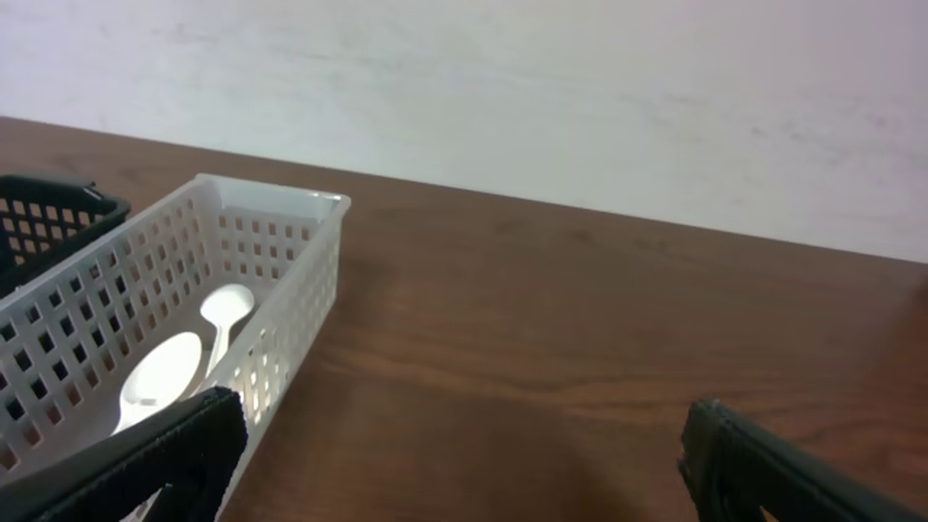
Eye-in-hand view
**Question:** Along the line the hand is pointing, how far ahead of the fingertips does the white spoon seen at (160, 379) lie, in cm? Leave out the unit.
**Answer:** 15.6

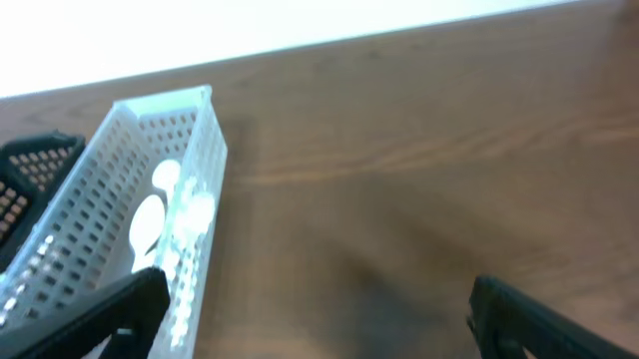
**Question:** Along the line the hand is pointing, how far ahead of the fingertips does the white basket seen at (74, 257) lie, in cm? Leave out the unit.
**Answer:** 16.1

